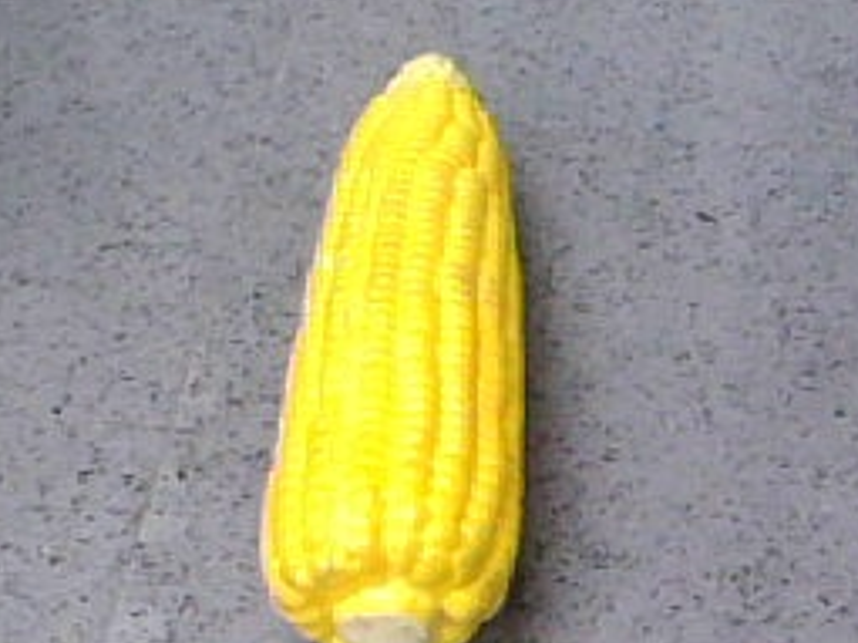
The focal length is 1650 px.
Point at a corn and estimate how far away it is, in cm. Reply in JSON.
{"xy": [391, 513], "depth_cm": 31.1}
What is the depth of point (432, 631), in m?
0.32
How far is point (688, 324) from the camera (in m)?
0.41
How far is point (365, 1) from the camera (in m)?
0.51
